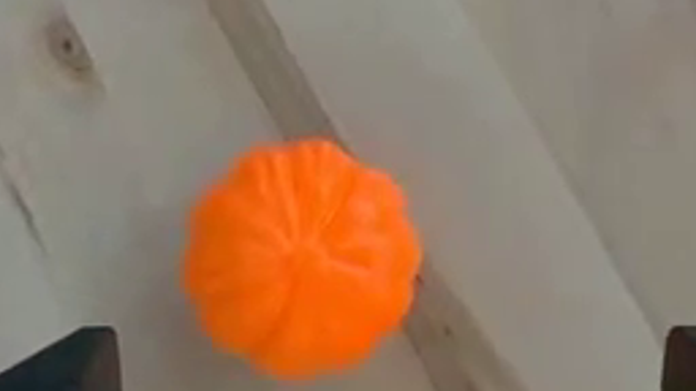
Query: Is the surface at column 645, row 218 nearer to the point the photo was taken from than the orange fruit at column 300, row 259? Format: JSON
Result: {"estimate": false}
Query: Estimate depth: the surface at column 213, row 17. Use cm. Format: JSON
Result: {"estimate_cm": 22.1}
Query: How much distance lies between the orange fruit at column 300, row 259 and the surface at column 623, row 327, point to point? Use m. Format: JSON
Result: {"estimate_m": 0.090}
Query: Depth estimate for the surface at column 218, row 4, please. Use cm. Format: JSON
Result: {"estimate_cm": 22.1}
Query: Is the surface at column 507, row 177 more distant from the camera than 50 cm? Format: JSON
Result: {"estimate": false}
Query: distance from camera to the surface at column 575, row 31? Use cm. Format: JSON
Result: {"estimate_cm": 22.7}
